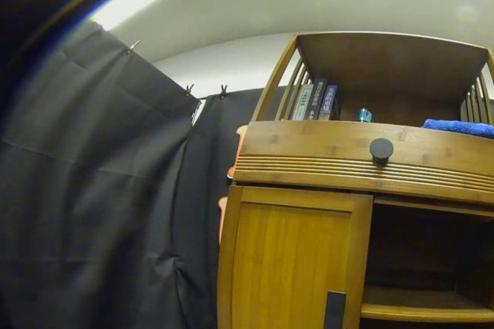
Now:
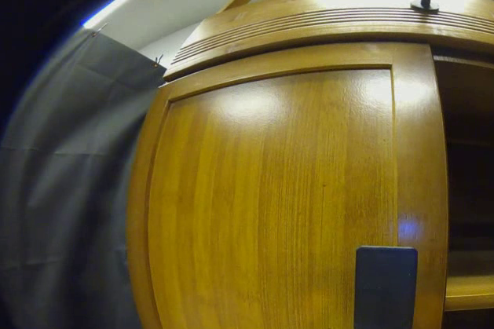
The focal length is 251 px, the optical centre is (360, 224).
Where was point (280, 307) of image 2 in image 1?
[280, 314]
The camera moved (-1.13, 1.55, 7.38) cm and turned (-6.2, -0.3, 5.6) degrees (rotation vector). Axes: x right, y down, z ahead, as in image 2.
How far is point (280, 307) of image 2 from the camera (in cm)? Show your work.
Match in image 1: (280, 314)
Lens distortion: too large to triangulate
Depth by eye ≈ 18.0 cm
